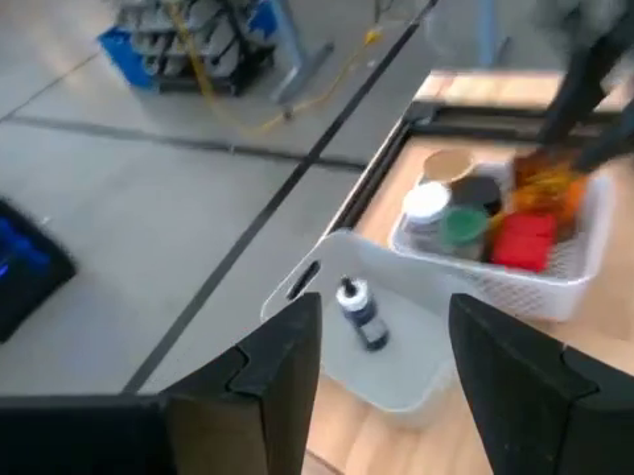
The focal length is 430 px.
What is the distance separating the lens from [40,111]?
3937mm

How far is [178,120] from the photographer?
303.6cm

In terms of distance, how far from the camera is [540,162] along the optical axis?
41.0 centimetres

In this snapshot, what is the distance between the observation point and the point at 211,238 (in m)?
2.089

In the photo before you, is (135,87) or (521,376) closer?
(521,376)

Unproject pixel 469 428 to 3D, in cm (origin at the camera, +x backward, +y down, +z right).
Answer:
(-37.9, 17.5, 14.0)

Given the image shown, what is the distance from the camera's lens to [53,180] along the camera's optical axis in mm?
3007

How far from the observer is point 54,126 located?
11.875 feet

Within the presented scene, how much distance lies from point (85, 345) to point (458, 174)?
1.906 m

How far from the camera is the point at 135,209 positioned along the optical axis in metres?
2.471

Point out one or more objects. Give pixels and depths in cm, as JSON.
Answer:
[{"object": "red box", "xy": [525, 243], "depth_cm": 38.7}]

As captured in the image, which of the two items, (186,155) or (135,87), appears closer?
(186,155)

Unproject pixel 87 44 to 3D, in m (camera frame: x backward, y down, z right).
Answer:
(-4.625, -2.015, -2.376)

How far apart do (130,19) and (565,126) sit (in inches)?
132.77

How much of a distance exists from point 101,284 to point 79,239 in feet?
1.534

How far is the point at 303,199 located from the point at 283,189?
15.6cm

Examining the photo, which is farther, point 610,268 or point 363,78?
point 363,78

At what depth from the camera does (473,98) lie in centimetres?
69.5
